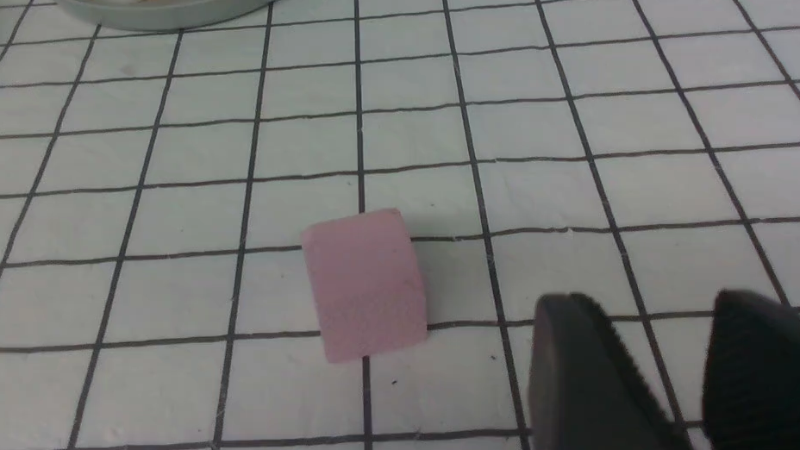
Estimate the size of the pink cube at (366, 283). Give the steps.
True size ≈ 4.7 cm
Endpoints: (352, 217), (382, 353)
Size in pixels = √((382 - 352)² + (353 - 217)²) = 139 px
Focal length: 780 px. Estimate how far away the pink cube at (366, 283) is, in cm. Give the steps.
Depth = focal length × true size / size in pixels = 780 × 4.7 / 139 = 26.4 cm
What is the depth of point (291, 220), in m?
0.315
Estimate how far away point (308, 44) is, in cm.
40.6
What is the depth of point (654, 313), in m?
0.265
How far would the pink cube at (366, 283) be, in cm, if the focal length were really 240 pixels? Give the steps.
Depth = focal length × true size / size in pixels = 240 × 4.7 / 139 = 8.1 cm
